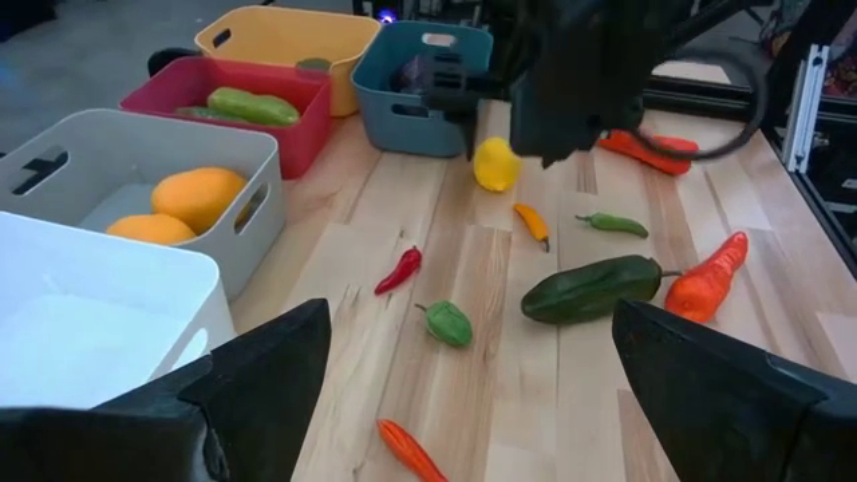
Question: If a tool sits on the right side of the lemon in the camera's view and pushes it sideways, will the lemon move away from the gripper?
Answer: No

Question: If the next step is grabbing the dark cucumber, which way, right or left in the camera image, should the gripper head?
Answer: Right

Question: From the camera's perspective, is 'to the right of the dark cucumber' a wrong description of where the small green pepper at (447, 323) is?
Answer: Yes

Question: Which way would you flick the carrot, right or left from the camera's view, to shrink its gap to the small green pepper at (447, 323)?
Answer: Left

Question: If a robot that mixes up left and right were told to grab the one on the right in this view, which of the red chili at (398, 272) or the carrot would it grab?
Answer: The red chili

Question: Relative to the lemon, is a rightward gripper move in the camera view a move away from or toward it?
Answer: Toward

